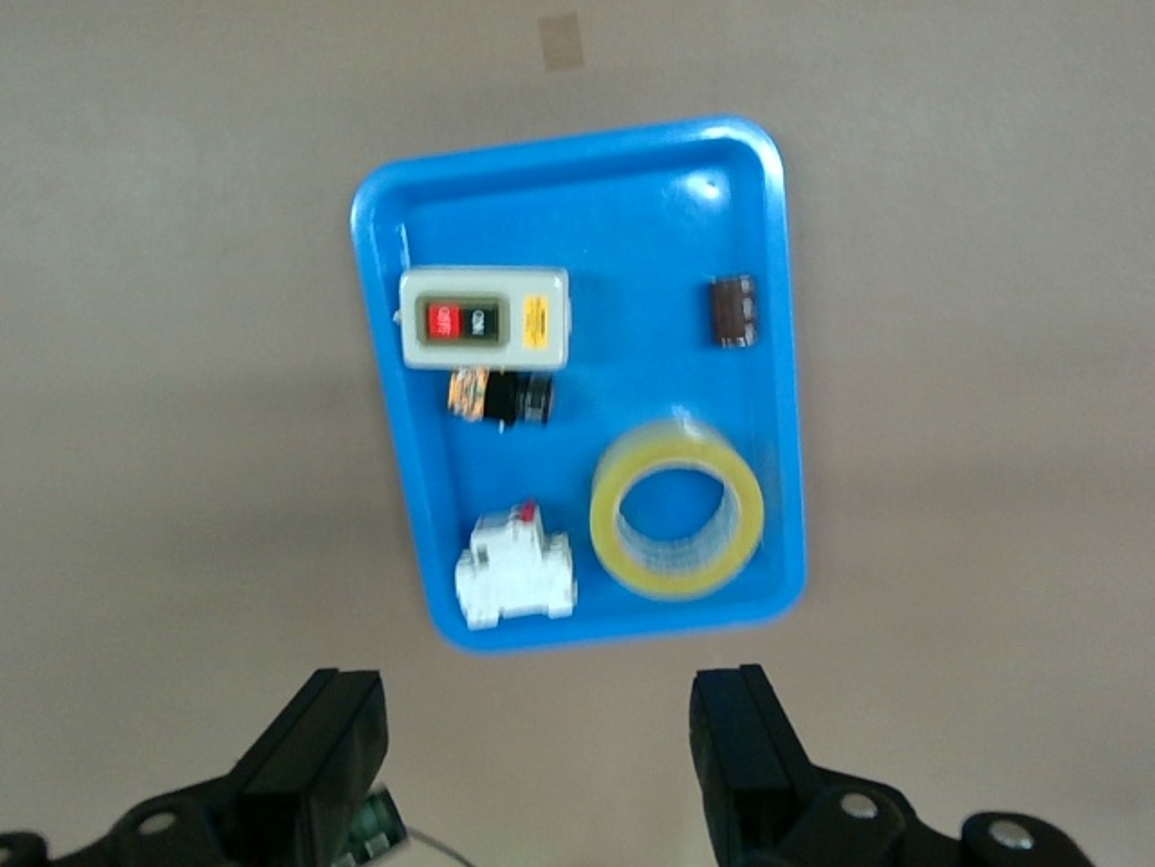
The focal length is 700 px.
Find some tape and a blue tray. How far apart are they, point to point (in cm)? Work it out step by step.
Tape: at (688, 568), depth ≈ 47.2 cm
Blue tray: at (646, 212), depth ≈ 44.9 cm
Difference across the image ≈ 23.4 cm
Depth difference = 47.2 - 44.9 = 2.3 cm
Straight-line distance = sqrt(difference across the image^2 + depth difference^2) = sqrt(23.4^2 + 2.3^2) = 23.5 cm
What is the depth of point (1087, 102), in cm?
42.9
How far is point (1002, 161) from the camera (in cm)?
43.9
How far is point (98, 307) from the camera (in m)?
0.468
